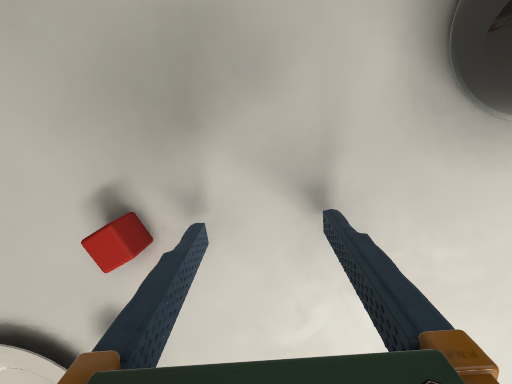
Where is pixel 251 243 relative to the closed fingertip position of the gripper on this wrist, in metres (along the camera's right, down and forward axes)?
(-0.009, 0.016, 0.021)

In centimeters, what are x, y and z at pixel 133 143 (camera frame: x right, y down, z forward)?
(-9.1, -3.6, 17.6)

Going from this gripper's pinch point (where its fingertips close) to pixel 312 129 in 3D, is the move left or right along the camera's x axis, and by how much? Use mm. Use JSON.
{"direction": "right", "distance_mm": 33}

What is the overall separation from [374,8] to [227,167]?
134 millimetres

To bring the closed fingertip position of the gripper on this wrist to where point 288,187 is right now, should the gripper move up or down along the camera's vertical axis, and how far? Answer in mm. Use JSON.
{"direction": "up", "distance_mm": 28}

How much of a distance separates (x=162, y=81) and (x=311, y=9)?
106 millimetres

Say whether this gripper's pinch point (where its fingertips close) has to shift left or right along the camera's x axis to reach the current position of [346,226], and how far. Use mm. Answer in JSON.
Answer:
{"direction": "right", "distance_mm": 45}

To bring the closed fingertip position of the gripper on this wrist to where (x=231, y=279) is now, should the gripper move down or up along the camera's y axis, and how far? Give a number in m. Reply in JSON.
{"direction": "down", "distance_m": 0.048}

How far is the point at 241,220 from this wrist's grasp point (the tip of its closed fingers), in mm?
24

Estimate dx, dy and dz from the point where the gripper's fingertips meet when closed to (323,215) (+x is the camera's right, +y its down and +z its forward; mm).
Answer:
(40, -9, -6)

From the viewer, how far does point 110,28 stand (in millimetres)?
159

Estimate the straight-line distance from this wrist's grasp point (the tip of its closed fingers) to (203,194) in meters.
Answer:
0.053

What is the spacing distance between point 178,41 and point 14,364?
1.072ft

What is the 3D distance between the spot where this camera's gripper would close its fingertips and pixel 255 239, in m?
0.024

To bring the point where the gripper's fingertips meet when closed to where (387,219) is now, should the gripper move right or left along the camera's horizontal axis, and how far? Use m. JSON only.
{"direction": "right", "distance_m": 0.090}

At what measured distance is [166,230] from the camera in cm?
19.1

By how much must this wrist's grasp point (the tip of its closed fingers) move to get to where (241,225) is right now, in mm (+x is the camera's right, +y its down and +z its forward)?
(-17, 1, 18)

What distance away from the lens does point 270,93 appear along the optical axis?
15.9 centimetres

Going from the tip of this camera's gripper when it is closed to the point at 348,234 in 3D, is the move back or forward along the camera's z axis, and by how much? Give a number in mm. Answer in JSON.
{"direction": "back", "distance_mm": 42}

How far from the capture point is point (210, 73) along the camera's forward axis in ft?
0.524
